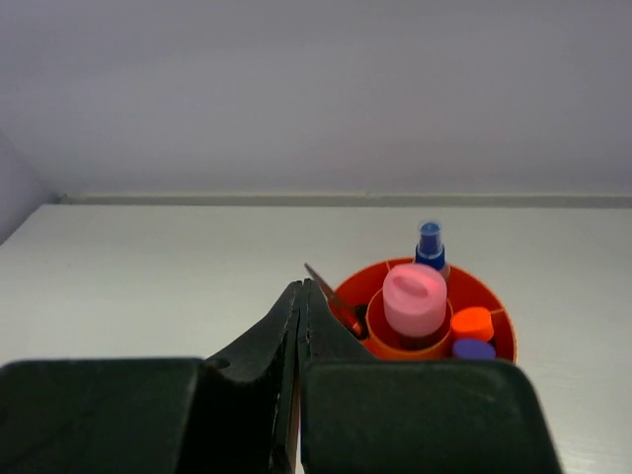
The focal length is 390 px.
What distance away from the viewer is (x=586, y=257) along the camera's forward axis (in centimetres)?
41.7

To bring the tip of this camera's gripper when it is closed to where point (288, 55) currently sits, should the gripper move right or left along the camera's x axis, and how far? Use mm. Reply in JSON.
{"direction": "left", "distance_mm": 29}

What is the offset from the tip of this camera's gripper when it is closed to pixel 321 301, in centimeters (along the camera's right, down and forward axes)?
(0.6, 0.0, -2.6)

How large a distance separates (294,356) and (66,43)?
2.025 ft

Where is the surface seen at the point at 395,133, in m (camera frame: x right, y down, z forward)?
(0.101, -0.138, 0.509)

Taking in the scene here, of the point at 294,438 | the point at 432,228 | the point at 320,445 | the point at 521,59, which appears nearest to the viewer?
the point at 320,445

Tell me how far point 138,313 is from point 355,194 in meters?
0.343

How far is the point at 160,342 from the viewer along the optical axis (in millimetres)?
452

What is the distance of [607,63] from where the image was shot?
0.391 meters

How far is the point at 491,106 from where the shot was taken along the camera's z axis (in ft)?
1.486

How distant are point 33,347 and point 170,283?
18.3 cm

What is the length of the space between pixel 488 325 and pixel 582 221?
0.295 meters

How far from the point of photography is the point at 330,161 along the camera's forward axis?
564mm

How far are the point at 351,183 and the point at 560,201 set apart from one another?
27.8 centimetres

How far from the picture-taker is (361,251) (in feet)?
1.604

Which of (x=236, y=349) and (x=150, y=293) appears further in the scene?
(x=150, y=293)

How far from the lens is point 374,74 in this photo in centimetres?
45.6

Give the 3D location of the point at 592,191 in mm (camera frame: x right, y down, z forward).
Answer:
(355, -63, 499)

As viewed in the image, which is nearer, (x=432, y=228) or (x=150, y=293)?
(x=432, y=228)

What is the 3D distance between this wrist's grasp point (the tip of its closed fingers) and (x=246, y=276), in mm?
359

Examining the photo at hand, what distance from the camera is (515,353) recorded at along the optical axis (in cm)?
26.7

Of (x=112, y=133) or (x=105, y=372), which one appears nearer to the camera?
(x=105, y=372)

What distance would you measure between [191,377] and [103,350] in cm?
50.7

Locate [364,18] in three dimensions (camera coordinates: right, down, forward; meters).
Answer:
(0.050, -0.235, 0.410)

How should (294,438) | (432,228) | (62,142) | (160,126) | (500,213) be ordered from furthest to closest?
(62,142) → (160,126) → (500,213) → (432,228) → (294,438)

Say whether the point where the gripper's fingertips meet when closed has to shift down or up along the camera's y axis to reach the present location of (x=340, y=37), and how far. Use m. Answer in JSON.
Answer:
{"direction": "up", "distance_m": 0.245}

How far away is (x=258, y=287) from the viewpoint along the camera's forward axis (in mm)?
480
